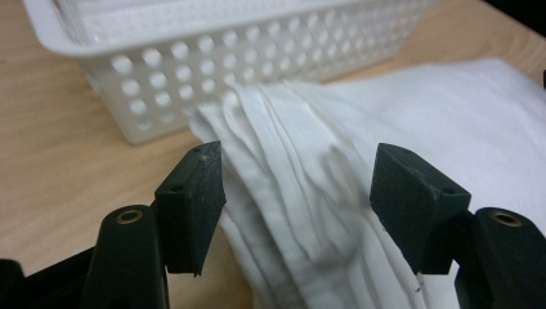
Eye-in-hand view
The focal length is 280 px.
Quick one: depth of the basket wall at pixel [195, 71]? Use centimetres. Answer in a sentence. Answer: Measured from the camera, the basket wall at pixel [195, 71] is 17.3 centimetres away.
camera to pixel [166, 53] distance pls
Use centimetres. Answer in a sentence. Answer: The distance between the camera and pixel [166, 53] comes out to 15.4 centimetres.
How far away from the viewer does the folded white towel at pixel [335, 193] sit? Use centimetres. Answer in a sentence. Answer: In this image, the depth of the folded white towel at pixel [335, 193] is roughly 13.7 centimetres.
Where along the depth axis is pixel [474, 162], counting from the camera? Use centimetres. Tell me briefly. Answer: The image puts pixel [474, 162] at a depth of 19.1 centimetres.
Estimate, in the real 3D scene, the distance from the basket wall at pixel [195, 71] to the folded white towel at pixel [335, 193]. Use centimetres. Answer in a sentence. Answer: The basket wall at pixel [195, 71] and the folded white towel at pixel [335, 193] are 11.2 centimetres apart.
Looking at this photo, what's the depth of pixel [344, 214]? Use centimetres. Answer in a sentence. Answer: In this image, the depth of pixel [344, 214] is roughly 13.0 centimetres.
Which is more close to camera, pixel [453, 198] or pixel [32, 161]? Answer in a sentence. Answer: Between pixel [32, 161] and pixel [453, 198], the nearer to the camera turns out to be pixel [453, 198].
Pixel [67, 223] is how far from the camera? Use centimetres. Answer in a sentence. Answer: In this image, the depth of pixel [67, 223] is roughly 16.0 centimetres.
